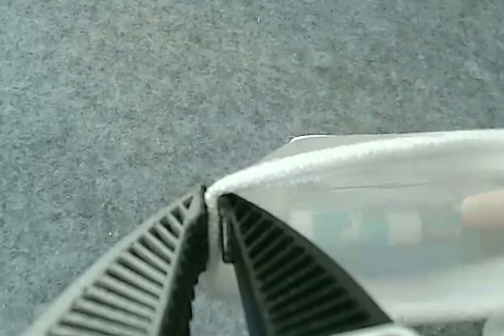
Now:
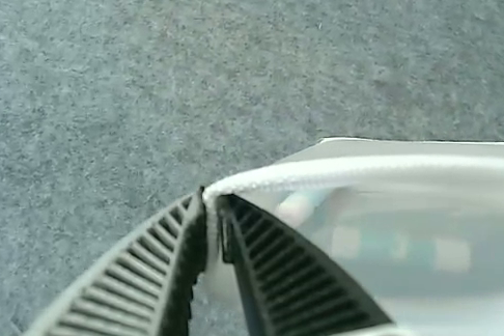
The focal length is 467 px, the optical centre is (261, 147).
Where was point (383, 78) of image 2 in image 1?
[324, 63]
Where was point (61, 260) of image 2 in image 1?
[20, 278]
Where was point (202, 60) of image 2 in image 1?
[144, 65]
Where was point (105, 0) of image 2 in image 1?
[39, 15]
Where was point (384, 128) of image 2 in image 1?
[329, 111]
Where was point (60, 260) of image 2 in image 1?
[19, 278]
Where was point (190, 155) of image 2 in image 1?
[141, 159]
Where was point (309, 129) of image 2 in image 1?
[257, 120]
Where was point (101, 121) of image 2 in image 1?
[47, 136]
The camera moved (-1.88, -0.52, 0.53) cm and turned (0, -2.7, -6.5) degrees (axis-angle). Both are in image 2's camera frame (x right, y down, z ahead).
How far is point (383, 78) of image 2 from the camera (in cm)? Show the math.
Same point in image 1: (324, 63)
Lens distortion: small
Corrected for the turn = (324, 63) rotated by (0, 2.7, 6.5) degrees = (356, 71)
Disparity in x = 356 − 383 = -27 px
Pixels from centre = 356 − 261 = 95 px
Depth = (focal length × move right − pixels from centre × move ahead) ÷ disparity = (467 × (-1.88) − 95 × 0.53) ÷ (-27) = (-877.96 − 50.35) ÷ (-27) = -928.31 ÷ (-27) = 34.4 cm
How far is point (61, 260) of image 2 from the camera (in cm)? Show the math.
Same point in image 1: (20, 278)
Lens distortion: small
Corrected for the turn = (20, 278) rotated by (0, 2.7, 6.5) degrees = (34, 249)
Disparity in x = 34 − 61 = -27 px
Pixels from centre = 34 − 261 = -227 px
Depth = (focal length × move right − pixels from centre × move ahead) ÷ disparity = (467 × (-1.88) − (-227) × 0.53) ÷ (-27) = (-877.96 − (-120.31)) ÷ (-27) = -757.65 ÷ (-27) = 28.1 cm
